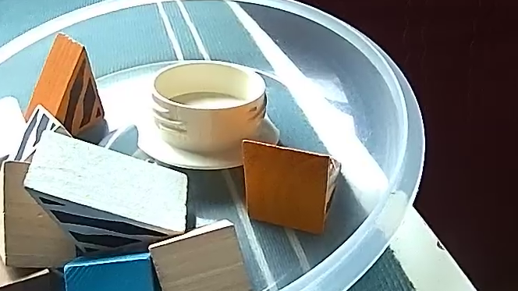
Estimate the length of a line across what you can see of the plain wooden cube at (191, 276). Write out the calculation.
Physical size: about 3.0 cm
Edges: (160, 286), (244, 260)
Size in pixels = sqrt((244 - 160)^2 + (286 - 260)^2) = 88 px
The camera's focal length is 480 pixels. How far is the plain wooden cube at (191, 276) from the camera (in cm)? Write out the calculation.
Depth = focal length * physical size / size in pixels = 480 * 3.0 / 88 = 16.4 cm
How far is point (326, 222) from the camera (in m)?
0.182
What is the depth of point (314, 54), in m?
0.244
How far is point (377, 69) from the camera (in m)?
0.205
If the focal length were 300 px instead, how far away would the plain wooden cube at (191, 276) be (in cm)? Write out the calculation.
Depth = focal length * physical size / size in pixels = 300 * 3.0 / 88 = 10.2 cm
